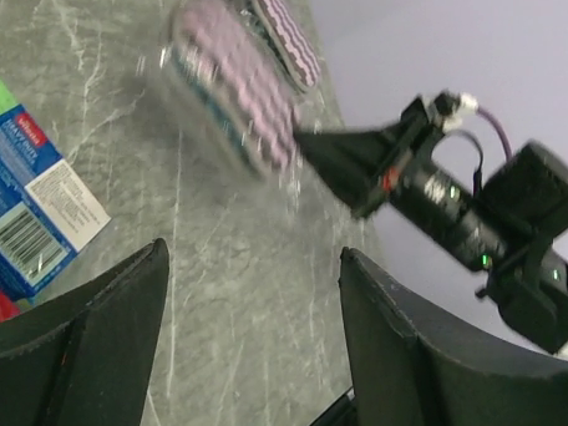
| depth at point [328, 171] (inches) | 17 |
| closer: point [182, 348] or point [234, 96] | point [234, 96] |
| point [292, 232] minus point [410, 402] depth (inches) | 21 |
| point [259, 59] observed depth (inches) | 16 |
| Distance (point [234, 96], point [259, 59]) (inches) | 3 |
